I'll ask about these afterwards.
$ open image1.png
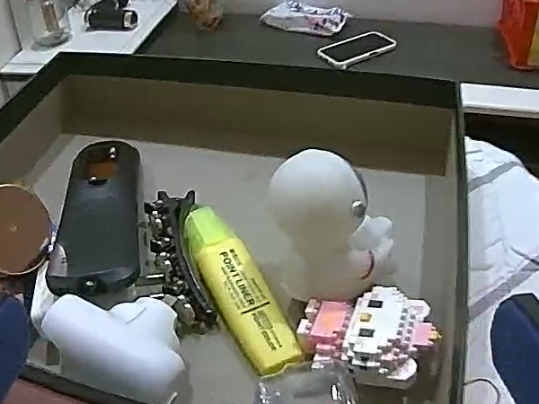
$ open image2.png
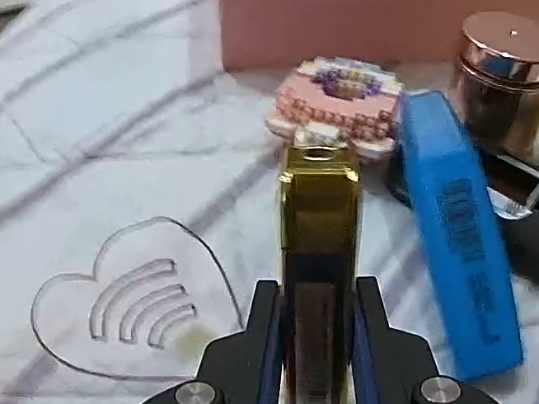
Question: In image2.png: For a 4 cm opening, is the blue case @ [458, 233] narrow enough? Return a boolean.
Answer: true

